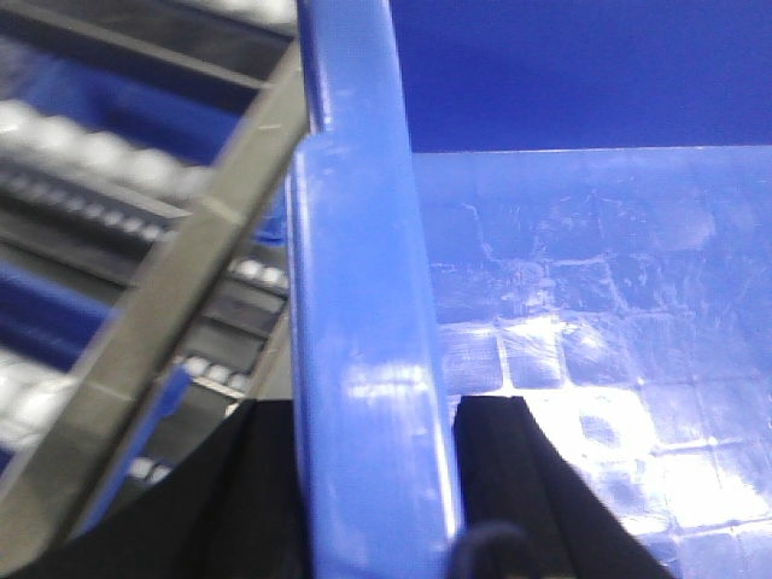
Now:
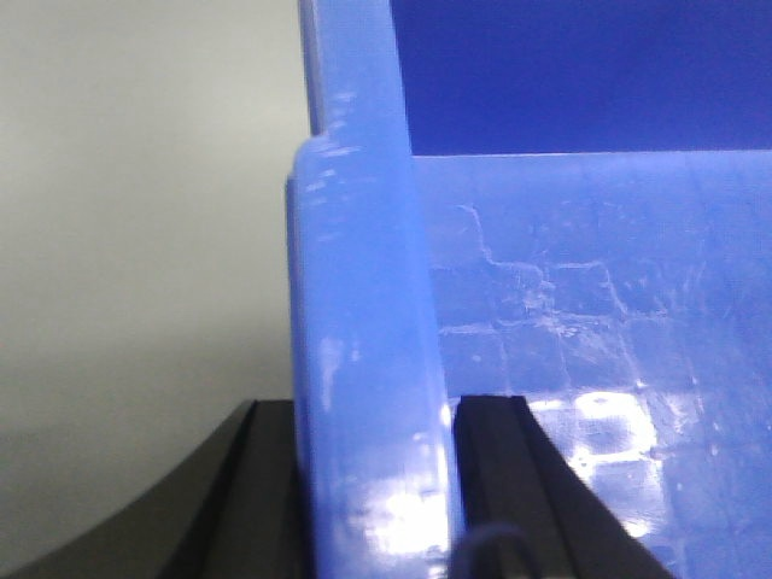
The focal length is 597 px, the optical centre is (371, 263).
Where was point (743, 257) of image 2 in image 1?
[743, 254]
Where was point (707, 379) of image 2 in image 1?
[708, 376]
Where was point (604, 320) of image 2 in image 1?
[604, 317]
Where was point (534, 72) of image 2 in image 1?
[534, 69]
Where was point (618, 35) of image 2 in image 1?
[617, 31]
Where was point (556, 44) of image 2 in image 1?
[556, 39]
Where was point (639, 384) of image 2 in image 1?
[640, 380]
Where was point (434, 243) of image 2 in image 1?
[434, 239]
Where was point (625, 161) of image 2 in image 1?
[624, 157]
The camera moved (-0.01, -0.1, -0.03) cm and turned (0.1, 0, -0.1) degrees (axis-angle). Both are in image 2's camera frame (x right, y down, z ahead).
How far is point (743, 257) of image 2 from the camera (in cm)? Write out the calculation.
Match in image 1: (743, 254)
Lens distortion: small
With the camera's turn undone = (743, 254) rotated by (-0.1, 0, 0.1) degrees = (743, 256)
Parallax in y = 256 - 257 = -1 px, too small to triangulate
Depth by eye: about 30.9 cm
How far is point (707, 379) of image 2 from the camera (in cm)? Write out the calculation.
Match in image 1: (708, 376)
Lens distortion: small
With the camera's turn undone = (708, 376) rotated by (-0.1, 0, 0.1) degrees = (708, 378)
Parallax in x = 708 - 707 = 1 px, too small to triangulate
Depth by eye: about 28.3 cm
